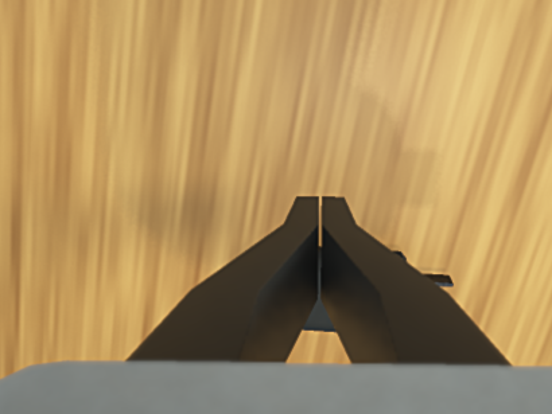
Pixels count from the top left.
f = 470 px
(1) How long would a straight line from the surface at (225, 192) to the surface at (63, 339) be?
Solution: approx. 9.5 centimetres
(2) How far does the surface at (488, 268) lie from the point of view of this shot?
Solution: approx. 17.2 centimetres
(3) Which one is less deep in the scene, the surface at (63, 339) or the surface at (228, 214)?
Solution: the surface at (228, 214)
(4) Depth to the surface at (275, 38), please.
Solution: approx. 15.4 centimetres
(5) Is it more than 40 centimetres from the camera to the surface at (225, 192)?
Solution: no
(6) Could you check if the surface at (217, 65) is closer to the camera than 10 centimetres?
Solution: no
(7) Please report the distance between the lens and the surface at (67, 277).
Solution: approx. 19.7 centimetres
